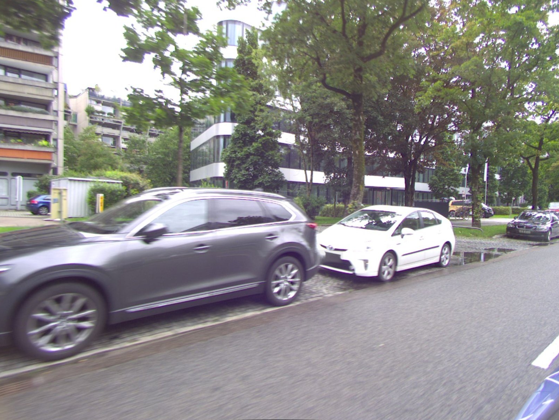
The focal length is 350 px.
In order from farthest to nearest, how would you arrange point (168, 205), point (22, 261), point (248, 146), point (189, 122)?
point (248, 146), point (189, 122), point (168, 205), point (22, 261)

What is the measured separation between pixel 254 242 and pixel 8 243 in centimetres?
269

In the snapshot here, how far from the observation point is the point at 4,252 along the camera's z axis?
10.7 ft

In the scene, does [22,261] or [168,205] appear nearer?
[22,261]

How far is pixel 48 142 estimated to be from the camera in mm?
30707

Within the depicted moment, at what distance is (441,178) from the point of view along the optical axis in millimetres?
44805

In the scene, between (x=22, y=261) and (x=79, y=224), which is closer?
(x=22, y=261)

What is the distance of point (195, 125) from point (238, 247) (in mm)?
3722

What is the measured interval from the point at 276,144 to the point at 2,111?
2338cm

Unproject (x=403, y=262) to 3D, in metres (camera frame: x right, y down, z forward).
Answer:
(2.69, 1.10, 7.55)

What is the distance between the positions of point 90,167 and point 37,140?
861cm

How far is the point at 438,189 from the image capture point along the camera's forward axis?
1770 inches

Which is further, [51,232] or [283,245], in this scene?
[283,245]

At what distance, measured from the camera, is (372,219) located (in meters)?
9.23

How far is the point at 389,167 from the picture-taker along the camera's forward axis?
2798 centimetres

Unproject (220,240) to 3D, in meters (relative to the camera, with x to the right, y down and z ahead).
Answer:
(-0.76, 0.38, 4.52)

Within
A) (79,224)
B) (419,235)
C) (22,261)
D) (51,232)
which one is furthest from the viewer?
(419,235)

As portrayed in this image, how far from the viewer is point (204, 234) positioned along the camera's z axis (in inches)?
172

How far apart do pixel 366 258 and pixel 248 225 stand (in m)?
2.93

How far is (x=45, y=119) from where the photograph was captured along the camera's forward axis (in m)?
30.8

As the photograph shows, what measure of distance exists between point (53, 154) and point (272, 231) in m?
33.5

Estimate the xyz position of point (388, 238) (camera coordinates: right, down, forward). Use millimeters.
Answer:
(2261, 572, 7214)

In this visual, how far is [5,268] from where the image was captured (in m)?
3.26
